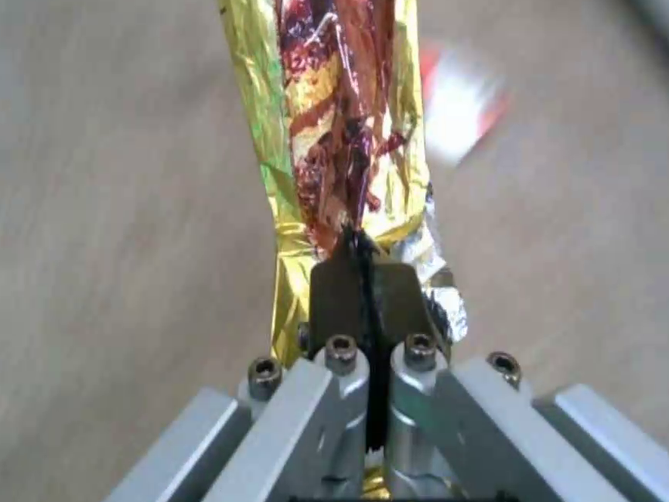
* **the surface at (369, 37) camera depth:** 150mm
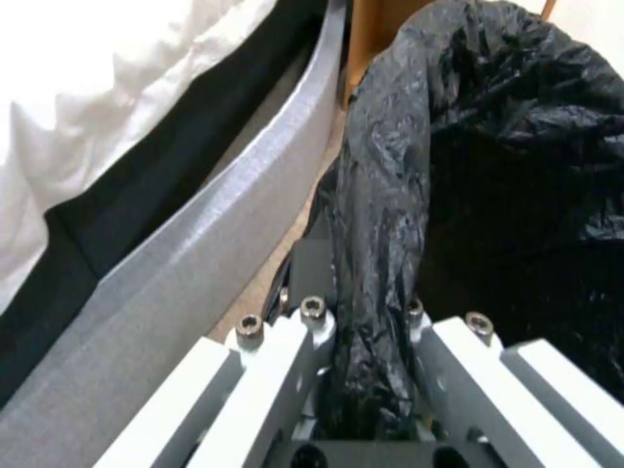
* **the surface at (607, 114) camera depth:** 151mm
